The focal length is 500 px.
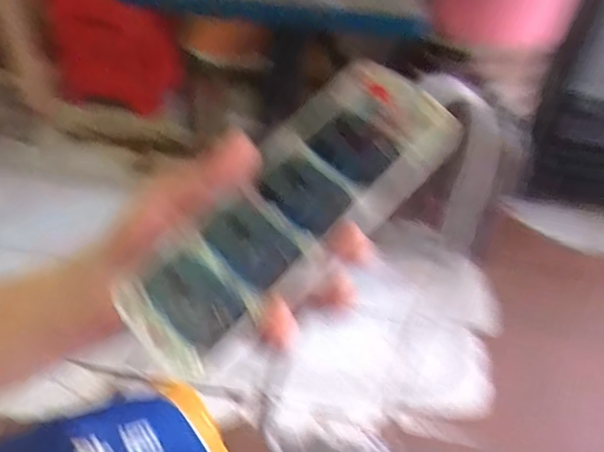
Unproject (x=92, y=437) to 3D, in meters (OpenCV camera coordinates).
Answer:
(-0.213, 0.216, 0.512)

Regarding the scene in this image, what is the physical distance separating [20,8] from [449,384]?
178.2 centimetres

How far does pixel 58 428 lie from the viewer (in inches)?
19.53

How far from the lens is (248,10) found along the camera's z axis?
1225mm

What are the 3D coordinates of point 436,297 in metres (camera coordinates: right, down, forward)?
(0.354, 0.189, 1.326)

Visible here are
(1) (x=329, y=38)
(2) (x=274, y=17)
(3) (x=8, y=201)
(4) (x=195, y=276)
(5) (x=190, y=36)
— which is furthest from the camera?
(3) (x=8, y=201)

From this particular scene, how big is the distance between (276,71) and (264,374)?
2.466 feet

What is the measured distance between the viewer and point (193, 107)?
1744 millimetres

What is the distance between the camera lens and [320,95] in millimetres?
303

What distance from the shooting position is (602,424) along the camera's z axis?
49.04 inches

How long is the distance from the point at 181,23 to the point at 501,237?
115.3 cm

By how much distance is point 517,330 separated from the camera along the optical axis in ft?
4.408

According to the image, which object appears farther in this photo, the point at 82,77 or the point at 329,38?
the point at 82,77

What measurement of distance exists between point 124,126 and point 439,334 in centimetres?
128.9

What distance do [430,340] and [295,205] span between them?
107.5 cm

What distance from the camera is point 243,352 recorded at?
111.2cm

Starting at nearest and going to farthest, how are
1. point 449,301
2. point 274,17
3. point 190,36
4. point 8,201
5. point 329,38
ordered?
point 329,38 < point 274,17 < point 449,301 < point 190,36 < point 8,201

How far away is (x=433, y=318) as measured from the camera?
1.282 m

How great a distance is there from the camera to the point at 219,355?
3.718 ft

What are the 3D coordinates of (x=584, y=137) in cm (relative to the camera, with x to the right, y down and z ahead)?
(83.3, -26.0, 148.1)

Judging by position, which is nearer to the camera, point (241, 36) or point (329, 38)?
point (329, 38)

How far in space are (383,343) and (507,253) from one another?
1.720 feet

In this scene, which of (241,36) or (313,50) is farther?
(241,36)
